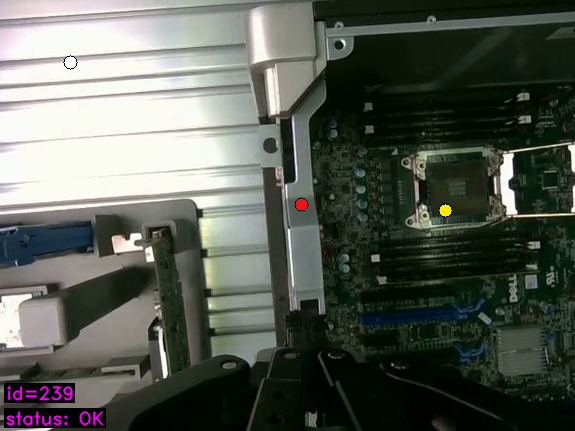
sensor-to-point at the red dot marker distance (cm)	20.8
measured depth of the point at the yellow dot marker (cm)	34.8
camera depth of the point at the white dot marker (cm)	36.1
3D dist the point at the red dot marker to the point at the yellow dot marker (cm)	19.8
